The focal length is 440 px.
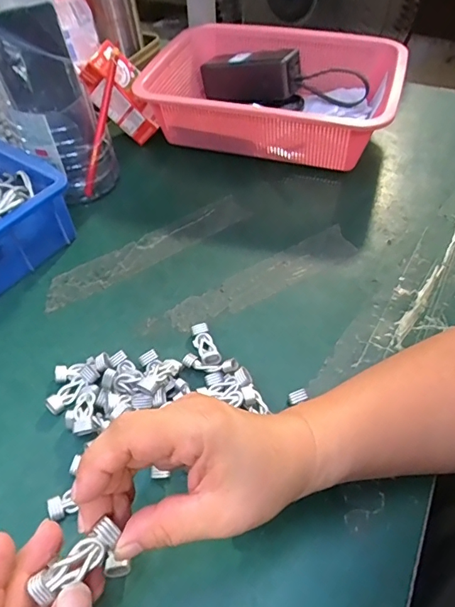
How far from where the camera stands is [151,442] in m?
0.199

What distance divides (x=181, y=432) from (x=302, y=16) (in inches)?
28.98

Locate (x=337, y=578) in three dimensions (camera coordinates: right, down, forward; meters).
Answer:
(0.067, 0.169, 0.274)

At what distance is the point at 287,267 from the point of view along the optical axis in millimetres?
436

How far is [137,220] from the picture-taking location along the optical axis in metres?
0.498

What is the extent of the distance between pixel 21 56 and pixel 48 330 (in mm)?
271

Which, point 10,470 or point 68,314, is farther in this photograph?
point 68,314

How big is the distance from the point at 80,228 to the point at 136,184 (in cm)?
9.8

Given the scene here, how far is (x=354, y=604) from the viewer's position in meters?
0.265

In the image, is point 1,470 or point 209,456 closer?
point 209,456

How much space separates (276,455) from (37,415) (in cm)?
21.5

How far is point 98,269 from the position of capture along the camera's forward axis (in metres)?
0.445

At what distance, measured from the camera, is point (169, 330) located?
39.7 centimetres

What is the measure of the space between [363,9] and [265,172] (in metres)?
0.365

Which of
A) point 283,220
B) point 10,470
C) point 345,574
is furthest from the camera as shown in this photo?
point 283,220

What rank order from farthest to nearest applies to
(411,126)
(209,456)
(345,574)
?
(411,126), (345,574), (209,456)

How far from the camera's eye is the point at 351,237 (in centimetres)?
46.4

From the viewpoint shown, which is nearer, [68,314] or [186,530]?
[186,530]

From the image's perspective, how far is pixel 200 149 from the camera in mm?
562

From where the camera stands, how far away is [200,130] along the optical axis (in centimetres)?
53.3

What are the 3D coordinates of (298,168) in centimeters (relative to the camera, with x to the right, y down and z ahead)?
(8.6, -16.2, 53.6)

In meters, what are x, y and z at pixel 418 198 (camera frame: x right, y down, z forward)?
(0.212, -0.116, 0.495)

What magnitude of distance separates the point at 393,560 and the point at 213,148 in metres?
0.465
